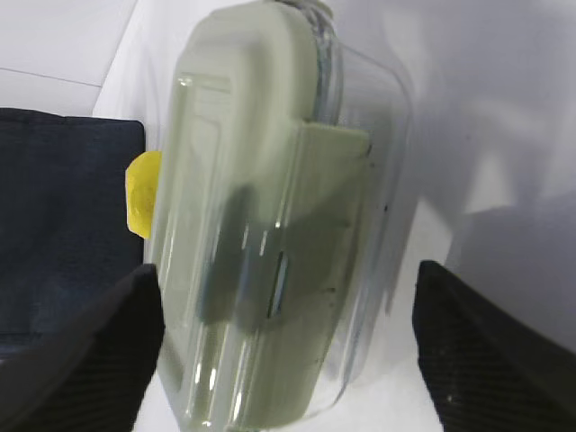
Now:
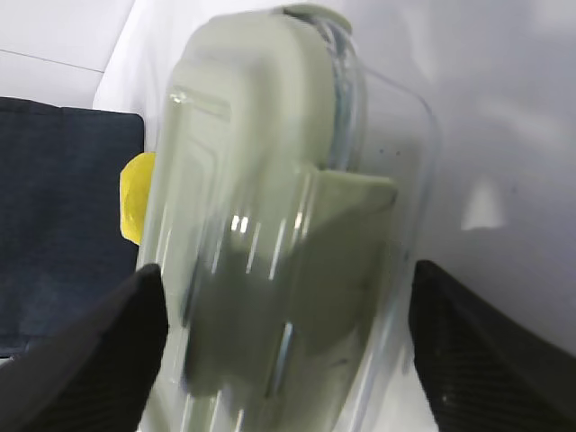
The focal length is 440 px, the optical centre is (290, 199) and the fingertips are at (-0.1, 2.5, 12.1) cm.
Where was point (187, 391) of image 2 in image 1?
[201, 319]
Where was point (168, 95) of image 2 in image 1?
[176, 81]
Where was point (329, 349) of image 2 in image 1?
[321, 283]
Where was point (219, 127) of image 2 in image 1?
[221, 100]
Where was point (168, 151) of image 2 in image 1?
[175, 133]
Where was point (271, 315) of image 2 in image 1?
[269, 248]
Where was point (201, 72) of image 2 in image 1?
[204, 57]
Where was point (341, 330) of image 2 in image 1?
[328, 262]
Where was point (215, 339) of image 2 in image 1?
[223, 276]
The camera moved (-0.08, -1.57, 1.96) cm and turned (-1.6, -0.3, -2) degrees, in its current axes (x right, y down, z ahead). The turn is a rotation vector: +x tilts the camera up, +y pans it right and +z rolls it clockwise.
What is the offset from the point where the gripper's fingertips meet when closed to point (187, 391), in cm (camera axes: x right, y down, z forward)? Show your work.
Same point in image 1: (201, 319)
Lens distortion: small
Without the rotation = (201, 319) rotated by (1.6, 0.3, 2) degrees = (200, 303)
Parallax in y = 303 - 391 = -88 px
Pixels from centre = 303 - 199 = 104 px
Depth = (focal length * move down - pixels from centre * move ahead) / parallax = (440 * (-1.57) - 104 * 1.96) / (-88) = (-690.8 - 203.84) / (-88) = -894.64 / (-88) = 10.2 cm
Right of the camera = (x - centre x) * depth / focal length = (187 - 290) * 10.2 / 440 = -2.4 cm
Down from the camera = (y - centre y) * depth / focal length = (391 - 199) * 10.2 / 440 = 4.5 cm
Offset = (right, down, depth) - fingertips = (-2.4, 4.5, 10.2) - (-0.1, 2.5, 12.1) = (-2.3, 2.0, -1.9) cm
Between the fingers? maybe
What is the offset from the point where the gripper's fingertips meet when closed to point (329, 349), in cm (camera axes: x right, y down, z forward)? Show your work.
Same point in image 1: (321, 283)
Lens distortion: small
Without the rotation = (321, 283) rotated by (1.6, 0.3, 2) degrees = (320, 271)
Parallax in y = 271 - 349 = -78 px
Pixels from centre = 271 - 199 = 72 px
Depth = (focal length * move down - pixels from centre * move ahead) / parallax = (440 * (-1.57) - 72 * 1.96) / (-78) = (-690.8 - 141.12) / (-78) = -831.92 / (-78) = 10.7 cm
Right of the camera = (x - centre x) * depth / focal length = (329 - 290) * 10.7 / 440 = 0.9 cm
Down from the camera = (y - centre y) * depth / focal length = (349 - 199) * 10.7 / 440 = 3.6 cm
Offset = (right, down, depth) - fingertips = (0.9, 3.6, 10.7) - (-0.1, 2.5, 12.1) = (1.0, 1.1, -1.4) cm
Between the fingers? yes
